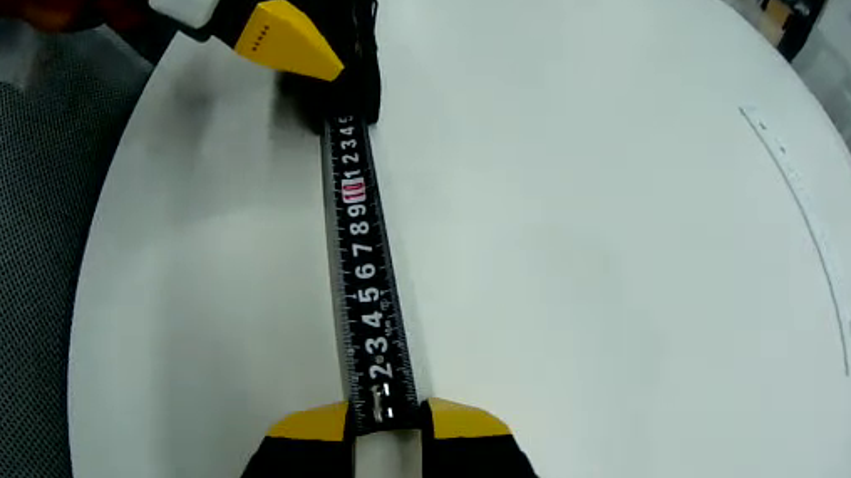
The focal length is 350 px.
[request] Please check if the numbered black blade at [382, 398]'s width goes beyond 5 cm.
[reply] no
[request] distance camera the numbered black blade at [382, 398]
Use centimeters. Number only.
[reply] 11.1
